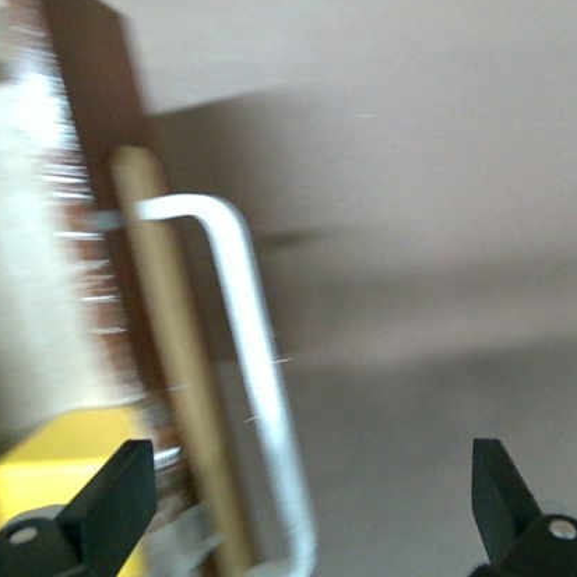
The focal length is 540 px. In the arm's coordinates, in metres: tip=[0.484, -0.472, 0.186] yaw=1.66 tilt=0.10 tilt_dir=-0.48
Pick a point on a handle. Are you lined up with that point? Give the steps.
Handle: pixel (224, 224)
Where the gripper would land: (347, 295)
Error right in the picture ≈ -0.043 m
Error up in the picture ≈ 0.062 m
Picture right, in the arm's axes = (cos(yaw), sin(yaw)) = (cos(1.66), sin(1.66)) = (-0.089, 0.996)
Picture up, in the arm's axes = (-sin(yaw), cos(yaw)) = (-0.996, -0.089)
Move = error right * picture right + error up * picture up = -0.043 * (-0.089, 0.996) + 0.062 * (-0.996, -0.089) = (-0.058, -0.048) m
New position = tip + move = (0.484, -0.472) + (-0.058, -0.048) = (0.426, -0.520) m
Distance to move = sqrt((-0.058)^2 + (-0.048)^2) = 0.075 m
Lined up (within 0.02 m)? 0.075 >= 0.02, so no
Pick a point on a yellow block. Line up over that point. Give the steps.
Yellow block: pixel (46, 468)
Where the gripper would land: (347, 295)
Error right in the picture ≈ -0.111 m
Error up in the picture ≈ -0.030 m
Picture right, in the arm's axes = (cos(yaw), sin(yaw)) = (cos(1.66), sin(1.66)) = (-0.089, 0.996)
Picture up, in the arm's axes = (-sin(yaw), cos(yaw)) = (-0.996, -0.089)
Move = error right * picture right + error up * picture up = -0.111 * (-0.089, 0.996) + (-0.030) * (-0.996, -0.089) = (0.040, -0.108) m
New position = tip + move = (0.484, -0.472) + (0.040, -0.108) = (0.524, -0.580) m
Distance to move = sqrt(0.040^2 + (-0.108)^2) = 0.115 m
Lined up to begin with (within 0.02 m)? 0.115 >= 0.02, so no
